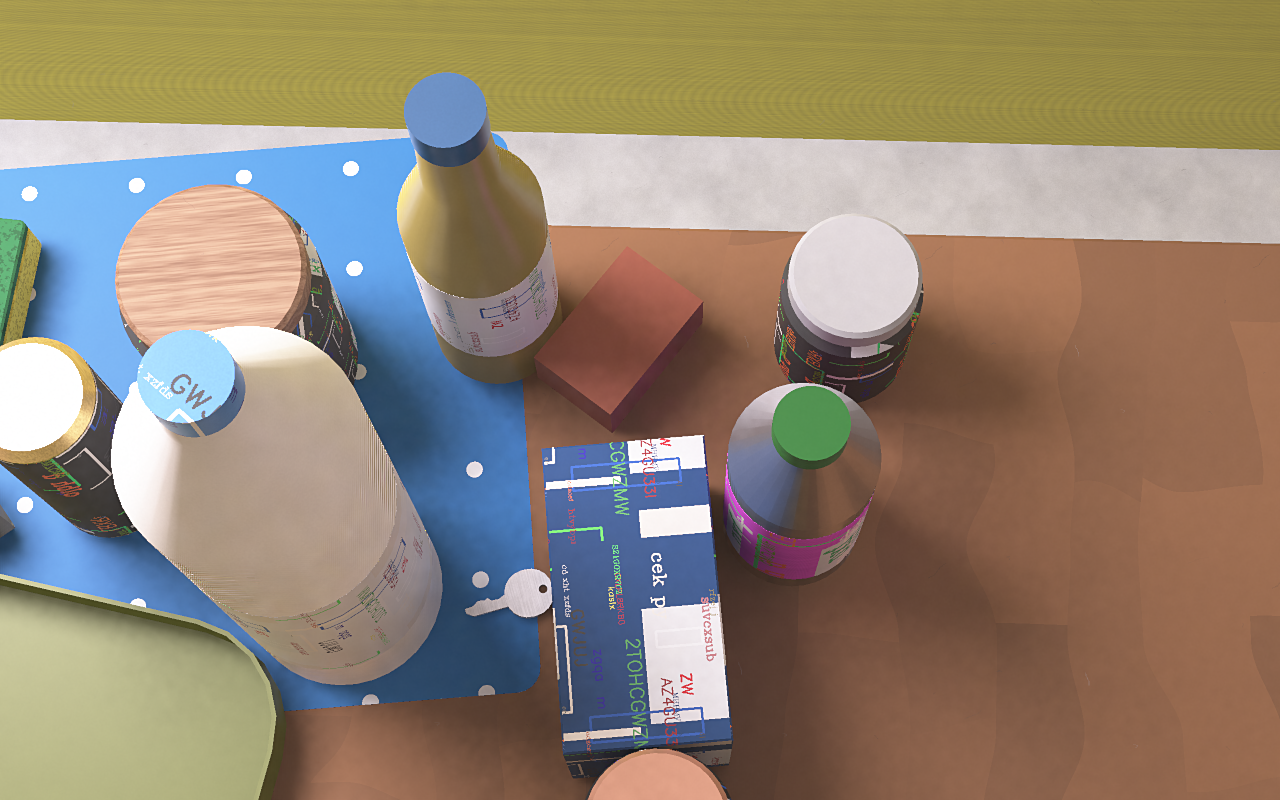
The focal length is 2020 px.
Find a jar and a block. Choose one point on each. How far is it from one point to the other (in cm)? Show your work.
Jar: pixel (848, 306), depth ≈ 85.2 cm
Block: pixel (619, 339), depth ≈ 91.8 cm
Offset across the image ≈ 9.8 cm
Depth offset = 91.8 - 85.2 = 6.6 cm
Straight-line distance = sqrt(offset across the image^2 + depth offset^2) = sqrt(9.8^2 + 6.6^2) = 11.8 cm
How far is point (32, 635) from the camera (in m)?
0.908
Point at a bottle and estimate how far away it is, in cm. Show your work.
Pixel: (799, 482)
Edges: (727, 466), (869, 502)
Size in the image = sqrt((869 - 727)^2 + (502 - 466)^2) = 146 px
Physical size ≈ 5.9 cm
Distance from the camera = focal length * physical size / size in the image = 2020 * 5.9 / 146 = 81.6 cm
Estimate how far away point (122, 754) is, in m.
0.892
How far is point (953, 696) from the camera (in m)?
0.896
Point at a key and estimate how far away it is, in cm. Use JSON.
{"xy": [519, 596], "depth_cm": 91.0}
